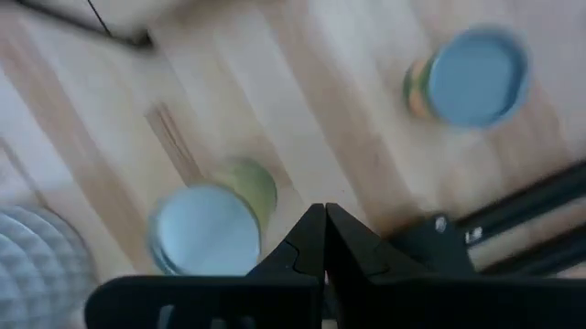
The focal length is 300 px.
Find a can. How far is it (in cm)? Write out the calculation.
Pixel: (464, 85)
Edges: (446, 44), (494, 124)
Size in pixels = sqrt((494 - 446)^2 + (124 - 44)^2) = 93 px
Real size ≈ 6.0 cm
Distance = focal length * real size / size in pixels = 300 * 6.0 / 93 = 19.4 cm
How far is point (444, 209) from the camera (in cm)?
25.6
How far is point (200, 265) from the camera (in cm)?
16.9
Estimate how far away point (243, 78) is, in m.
0.24
